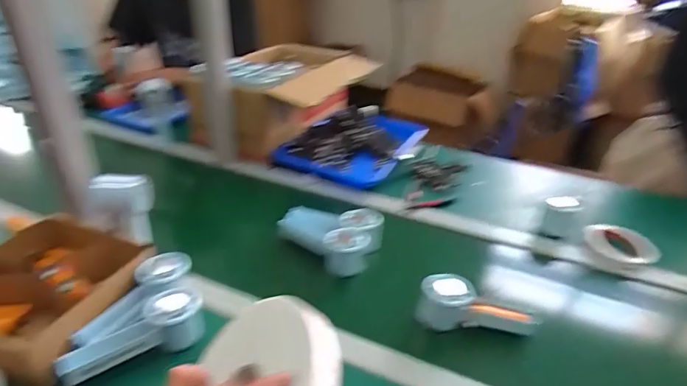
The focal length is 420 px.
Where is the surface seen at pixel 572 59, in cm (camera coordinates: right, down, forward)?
(101.6, -59.4, 187.0)

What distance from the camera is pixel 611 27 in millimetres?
2223

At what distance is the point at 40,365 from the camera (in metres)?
0.456

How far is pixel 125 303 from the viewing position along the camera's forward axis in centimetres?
53.8

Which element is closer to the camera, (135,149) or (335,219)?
(335,219)

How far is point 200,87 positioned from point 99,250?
1.485ft

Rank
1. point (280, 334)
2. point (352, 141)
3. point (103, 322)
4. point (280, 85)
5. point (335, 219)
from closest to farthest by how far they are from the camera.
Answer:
point (280, 334), point (103, 322), point (335, 219), point (280, 85), point (352, 141)

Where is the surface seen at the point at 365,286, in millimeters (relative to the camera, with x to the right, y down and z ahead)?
(54, 226, 1020)

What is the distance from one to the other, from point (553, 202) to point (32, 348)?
0.786m

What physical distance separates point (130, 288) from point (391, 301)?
62.8 centimetres

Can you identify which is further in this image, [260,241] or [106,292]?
[260,241]

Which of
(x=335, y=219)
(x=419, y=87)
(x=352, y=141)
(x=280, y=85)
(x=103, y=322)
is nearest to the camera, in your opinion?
(x=103, y=322)

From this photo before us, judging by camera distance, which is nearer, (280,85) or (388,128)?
(280,85)

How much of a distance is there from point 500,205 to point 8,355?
2.747 ft

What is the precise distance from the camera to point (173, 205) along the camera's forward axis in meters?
1.040

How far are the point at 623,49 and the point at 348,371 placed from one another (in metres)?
2.560

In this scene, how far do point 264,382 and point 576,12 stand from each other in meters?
2.542

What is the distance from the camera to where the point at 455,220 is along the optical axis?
814 mm

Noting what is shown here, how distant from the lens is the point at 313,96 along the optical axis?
0.861 m

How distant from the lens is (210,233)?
1.047 meters

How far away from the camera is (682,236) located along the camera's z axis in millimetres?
878

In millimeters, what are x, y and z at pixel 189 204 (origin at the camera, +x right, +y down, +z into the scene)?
(-375, 28, 1028)

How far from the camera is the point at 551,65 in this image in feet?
6.549
